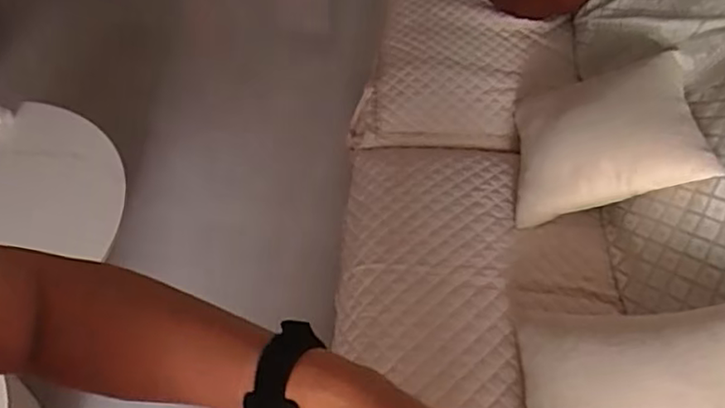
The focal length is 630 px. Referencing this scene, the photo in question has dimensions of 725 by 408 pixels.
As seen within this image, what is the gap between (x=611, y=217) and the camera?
1.377 metres

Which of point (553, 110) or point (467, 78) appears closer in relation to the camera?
point (553, 110)

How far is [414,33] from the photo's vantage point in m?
1.791

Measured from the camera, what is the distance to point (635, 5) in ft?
5.336

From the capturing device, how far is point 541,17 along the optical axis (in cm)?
185.6

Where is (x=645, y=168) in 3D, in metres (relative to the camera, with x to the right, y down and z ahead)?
(0.542, -0.071, 1.235)

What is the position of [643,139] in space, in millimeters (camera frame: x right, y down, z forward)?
(564, -133, 1287)

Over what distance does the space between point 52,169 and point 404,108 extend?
881mm

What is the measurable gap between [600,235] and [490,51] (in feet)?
1.972

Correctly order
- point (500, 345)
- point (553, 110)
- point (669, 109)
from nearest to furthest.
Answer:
1. point (500, 345)
2. point (669, 109)
3. point (553, 110)

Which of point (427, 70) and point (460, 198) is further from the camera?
point (427, 70)

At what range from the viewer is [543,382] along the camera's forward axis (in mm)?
1023

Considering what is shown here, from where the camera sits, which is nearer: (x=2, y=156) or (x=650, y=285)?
(x=650, y=285)

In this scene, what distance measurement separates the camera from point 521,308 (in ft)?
3.943

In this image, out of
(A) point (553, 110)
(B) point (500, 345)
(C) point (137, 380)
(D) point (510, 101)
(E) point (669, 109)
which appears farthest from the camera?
(D) point (510, 101)

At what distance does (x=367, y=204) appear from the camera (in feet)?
4.737

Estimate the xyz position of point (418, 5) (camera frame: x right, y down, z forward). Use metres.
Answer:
(0.169, -0.608, 1.879)

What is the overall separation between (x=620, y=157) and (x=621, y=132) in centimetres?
6.9

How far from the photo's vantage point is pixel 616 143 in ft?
4.311

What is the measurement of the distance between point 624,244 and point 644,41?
0.568 meters

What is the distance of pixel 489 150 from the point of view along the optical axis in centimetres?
154.1

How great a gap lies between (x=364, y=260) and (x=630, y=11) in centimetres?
97.5

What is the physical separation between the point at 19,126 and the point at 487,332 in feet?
3.952
